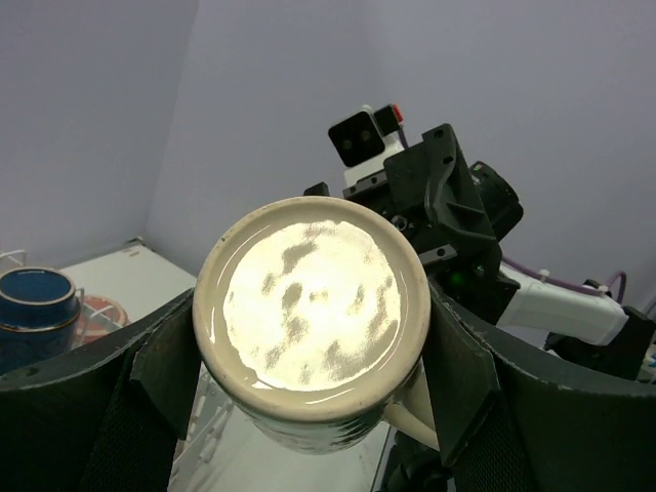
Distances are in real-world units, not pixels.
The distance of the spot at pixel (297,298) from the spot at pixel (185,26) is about 906 mm.
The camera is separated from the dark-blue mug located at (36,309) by 284 mm.
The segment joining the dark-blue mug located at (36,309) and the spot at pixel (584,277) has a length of 813 mm.
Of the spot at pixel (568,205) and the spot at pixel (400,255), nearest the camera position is the spot at pixel (400,255).
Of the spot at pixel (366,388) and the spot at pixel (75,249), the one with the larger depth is the spot at pixel (75,249).
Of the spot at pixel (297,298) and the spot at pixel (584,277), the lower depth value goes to the spot at pixel (297,298).
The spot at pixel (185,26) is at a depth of 830 mm.
